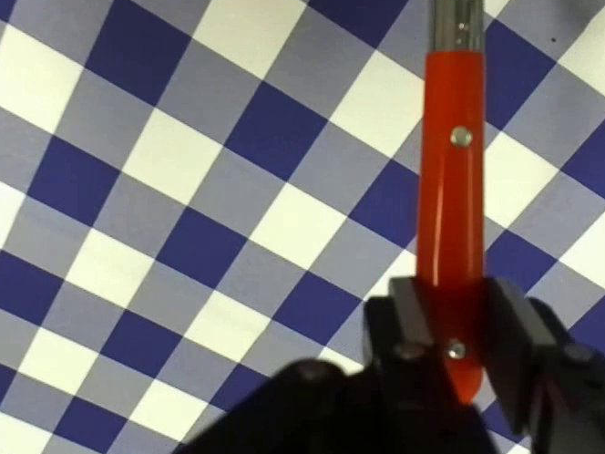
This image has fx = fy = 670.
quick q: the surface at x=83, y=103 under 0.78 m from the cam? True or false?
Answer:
true
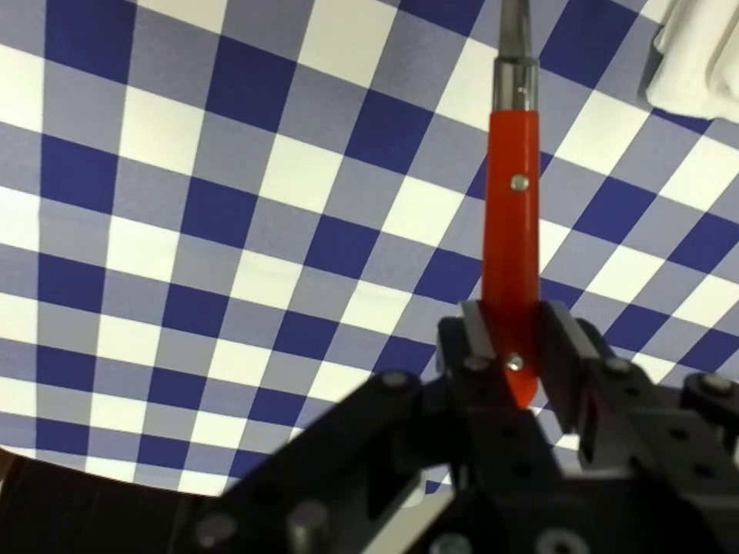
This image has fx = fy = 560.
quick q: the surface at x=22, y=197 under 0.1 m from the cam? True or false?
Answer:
false
